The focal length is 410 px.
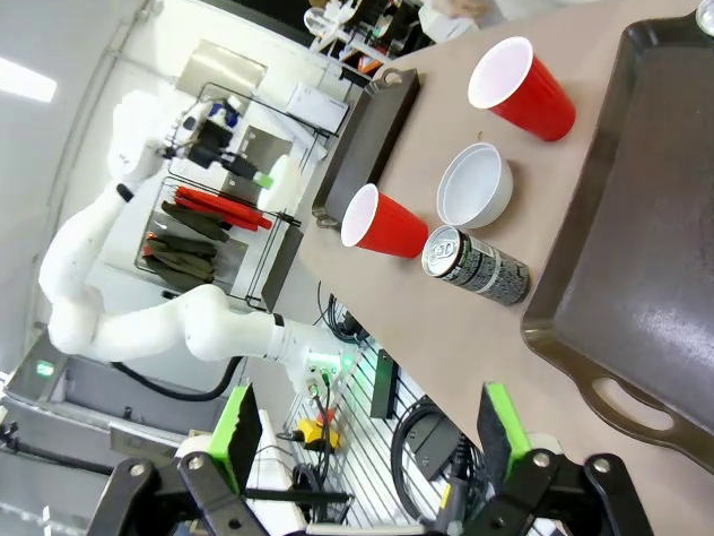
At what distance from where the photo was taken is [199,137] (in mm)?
713

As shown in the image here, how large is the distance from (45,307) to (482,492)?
489.0cm

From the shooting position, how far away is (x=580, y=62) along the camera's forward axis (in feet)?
1.40

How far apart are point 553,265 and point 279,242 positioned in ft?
13.76

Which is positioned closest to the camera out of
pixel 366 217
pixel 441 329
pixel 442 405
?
pixel 442 405

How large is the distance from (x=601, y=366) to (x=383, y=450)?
0.56 m

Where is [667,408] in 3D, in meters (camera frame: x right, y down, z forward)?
(0.242, 0.109, 0.241)

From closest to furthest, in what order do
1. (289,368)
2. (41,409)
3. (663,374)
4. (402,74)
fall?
(663,374)
(402,74)
(289,368)
(41,409)

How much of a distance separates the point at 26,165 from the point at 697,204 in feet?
13.74

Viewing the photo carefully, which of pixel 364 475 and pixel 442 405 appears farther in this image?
pixel 364 475

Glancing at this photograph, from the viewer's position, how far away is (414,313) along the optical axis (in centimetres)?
58.5

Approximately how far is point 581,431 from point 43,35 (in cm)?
384.9

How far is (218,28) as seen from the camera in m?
3.72

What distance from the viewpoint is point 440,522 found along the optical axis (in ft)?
1.70

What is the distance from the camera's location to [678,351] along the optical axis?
0.25 meters

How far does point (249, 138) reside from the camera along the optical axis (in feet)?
13.84

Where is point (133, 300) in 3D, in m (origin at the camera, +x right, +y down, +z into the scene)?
(-2.568, 0.361, 4.235)

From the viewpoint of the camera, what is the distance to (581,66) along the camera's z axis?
425mm

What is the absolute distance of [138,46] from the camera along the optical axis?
138.69 inches

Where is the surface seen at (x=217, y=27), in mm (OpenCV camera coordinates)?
(-1498, -2587, 3713)

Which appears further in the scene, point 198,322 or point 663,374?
point 198,322

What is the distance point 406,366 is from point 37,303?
484.0cm

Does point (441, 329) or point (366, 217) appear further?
point (366, 217)
